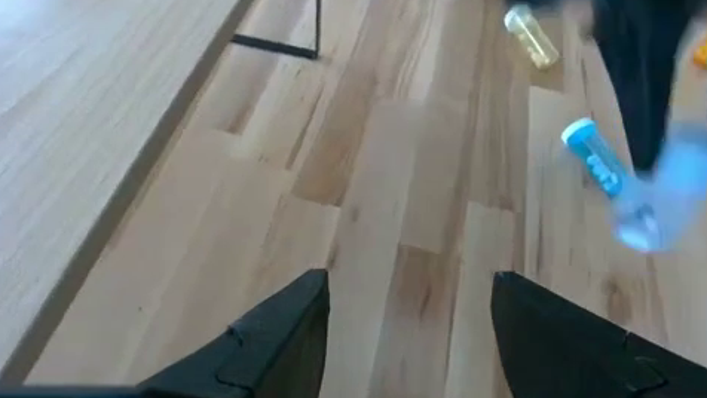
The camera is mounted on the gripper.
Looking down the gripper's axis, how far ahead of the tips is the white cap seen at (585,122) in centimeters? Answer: 28.5 centimeters
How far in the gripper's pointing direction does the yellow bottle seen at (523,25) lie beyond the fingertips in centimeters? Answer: 39.6 centimeters
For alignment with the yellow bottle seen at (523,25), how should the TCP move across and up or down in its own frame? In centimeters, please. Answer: 13.0 centimeters right and 6.5 centimeters up
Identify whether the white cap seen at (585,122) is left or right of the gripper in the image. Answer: right
